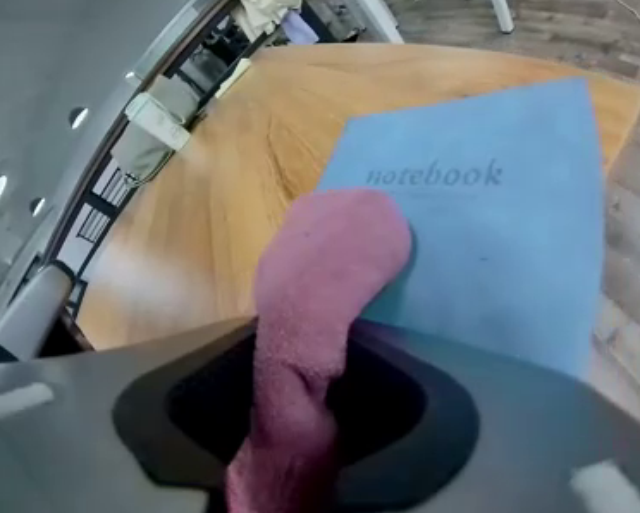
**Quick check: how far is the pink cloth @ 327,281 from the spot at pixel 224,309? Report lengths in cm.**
It's about 13.7 centimetres.

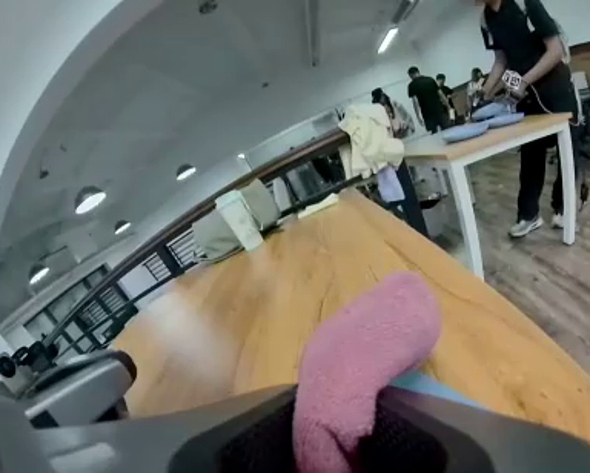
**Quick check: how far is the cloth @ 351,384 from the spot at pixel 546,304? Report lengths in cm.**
It's about 127.5 centimetres.

